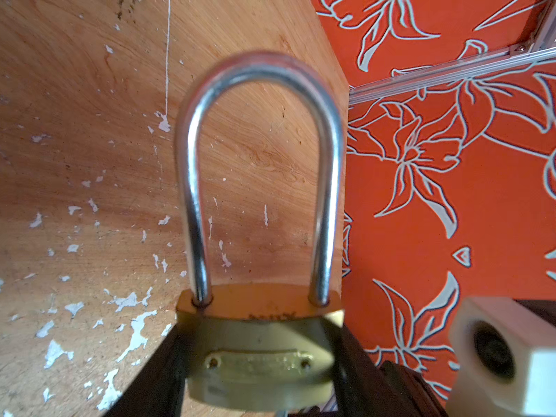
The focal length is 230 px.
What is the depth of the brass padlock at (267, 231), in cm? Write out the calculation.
Real size ≈ 4.6 cm
Endpoints: (184, 231), (335, 231)
Apparent size = 335 - 184 = 151 px
Depth = focal length × real size / apparent size = 230 × 4.6 / 151 = 7.0 cm
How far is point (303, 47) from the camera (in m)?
0.430
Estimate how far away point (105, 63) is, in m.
0.163
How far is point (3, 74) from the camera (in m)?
0.124
